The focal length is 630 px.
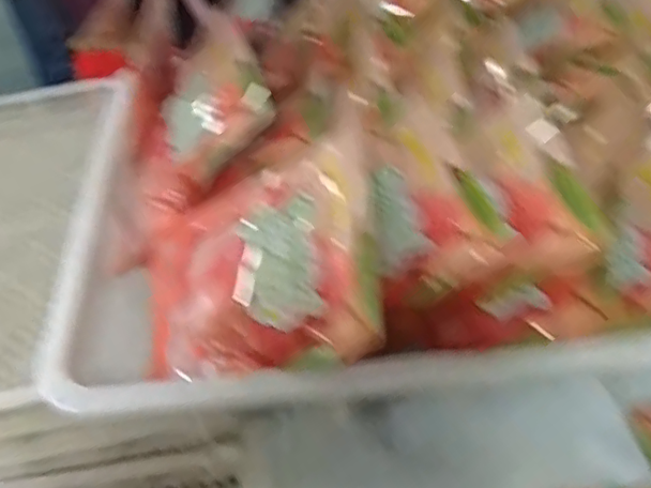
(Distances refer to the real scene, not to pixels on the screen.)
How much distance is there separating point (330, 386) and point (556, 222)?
18.3 cm

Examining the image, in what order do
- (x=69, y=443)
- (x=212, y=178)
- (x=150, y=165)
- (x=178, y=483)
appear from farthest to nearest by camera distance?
(x=178, y=483)
(x=69, y=443)
(x=150, y=165)
(x=212, y=178)

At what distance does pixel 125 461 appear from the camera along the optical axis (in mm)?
665

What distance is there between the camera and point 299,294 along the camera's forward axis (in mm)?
414

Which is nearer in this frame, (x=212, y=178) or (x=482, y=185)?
(x=482, y=185)

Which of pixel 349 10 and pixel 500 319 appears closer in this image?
pixel 500 319

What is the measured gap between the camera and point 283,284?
0.429 m

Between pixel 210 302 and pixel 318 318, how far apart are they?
9.7 centimetres

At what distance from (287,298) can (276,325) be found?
0.065 ft

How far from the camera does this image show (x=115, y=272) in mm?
559

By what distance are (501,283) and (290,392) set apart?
0.160m

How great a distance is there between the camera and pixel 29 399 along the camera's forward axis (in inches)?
22.55

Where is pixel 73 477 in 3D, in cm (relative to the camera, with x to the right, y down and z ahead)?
(-27.8, 25.8, 67.6)

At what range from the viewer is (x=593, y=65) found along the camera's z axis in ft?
1.871

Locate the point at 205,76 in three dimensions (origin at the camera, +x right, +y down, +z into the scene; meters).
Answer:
(-0.105, -0.146, 0.539)

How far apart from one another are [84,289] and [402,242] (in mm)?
300

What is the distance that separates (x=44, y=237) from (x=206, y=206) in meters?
0.306

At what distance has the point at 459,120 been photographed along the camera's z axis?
0.529m

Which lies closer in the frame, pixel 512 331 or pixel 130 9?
pixel 512 331

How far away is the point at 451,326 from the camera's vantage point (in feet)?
1.415

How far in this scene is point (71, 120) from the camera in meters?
0.899

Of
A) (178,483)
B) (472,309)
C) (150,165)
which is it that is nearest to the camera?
(472,309)

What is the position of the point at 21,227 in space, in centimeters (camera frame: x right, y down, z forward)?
(-35.7, -1.9, 71.7)
